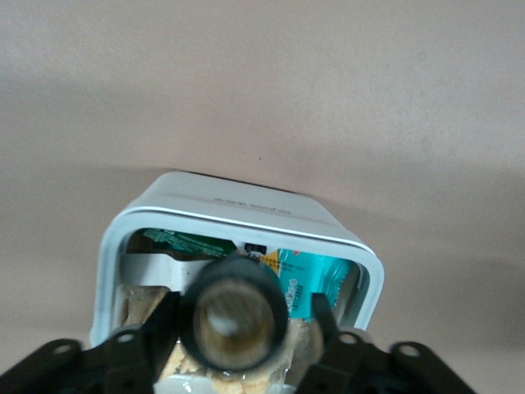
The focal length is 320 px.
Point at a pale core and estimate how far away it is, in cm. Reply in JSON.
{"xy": [234, 313], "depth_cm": 14.5}
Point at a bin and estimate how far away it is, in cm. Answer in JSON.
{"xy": [237, 215], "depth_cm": 16.9}
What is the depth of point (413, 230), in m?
0.30
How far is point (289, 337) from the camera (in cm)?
19.6
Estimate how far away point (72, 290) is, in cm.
28.4
